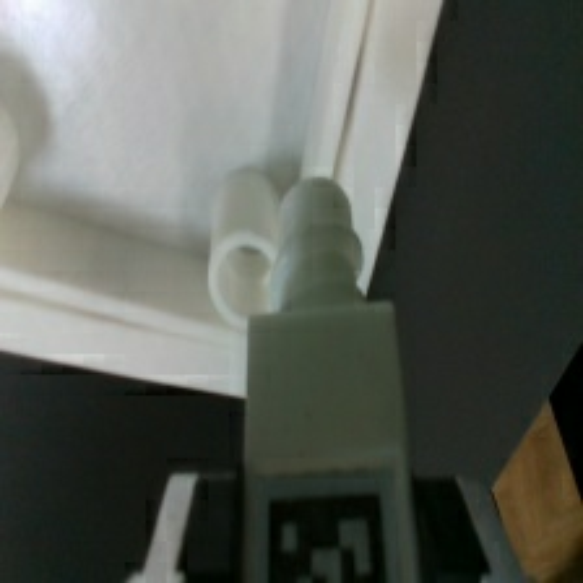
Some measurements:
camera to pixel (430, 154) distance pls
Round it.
It's roughly 0.19 meters from the lens.
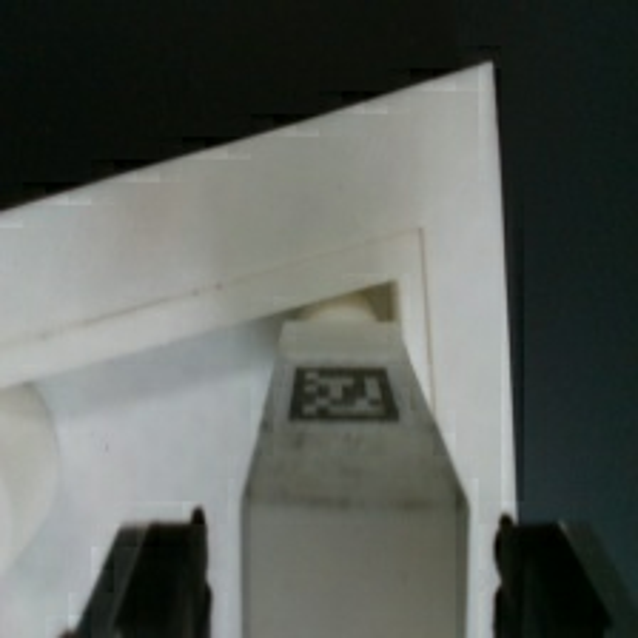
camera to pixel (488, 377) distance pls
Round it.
It's roughly 0.12 meters from the lens.
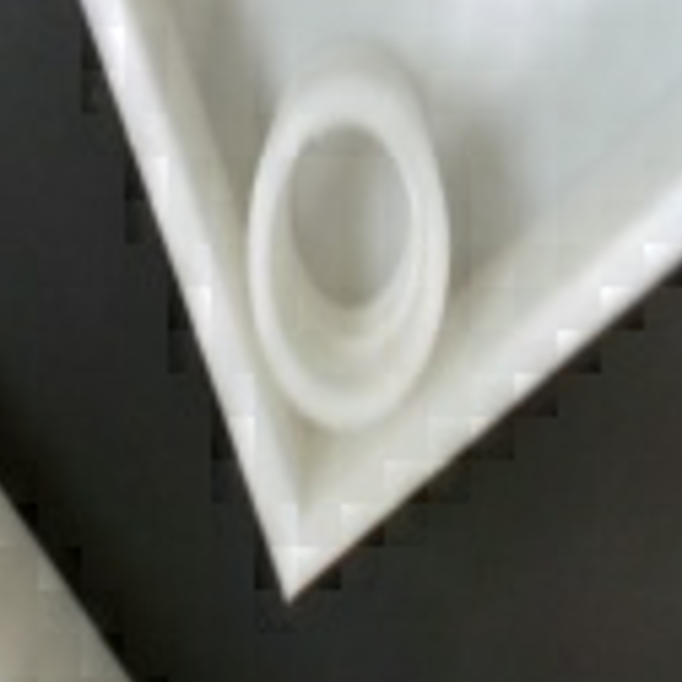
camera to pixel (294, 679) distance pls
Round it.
It's roughly 0.19 meters from the lens.
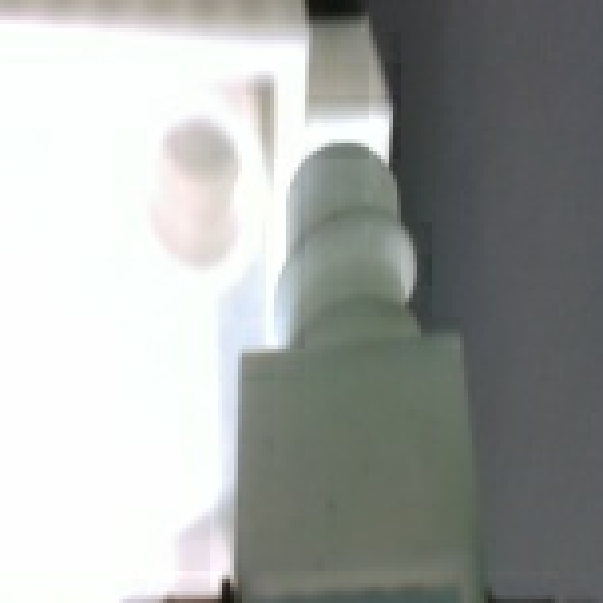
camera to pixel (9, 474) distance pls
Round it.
It's roughly 0.21 meters from the lens.
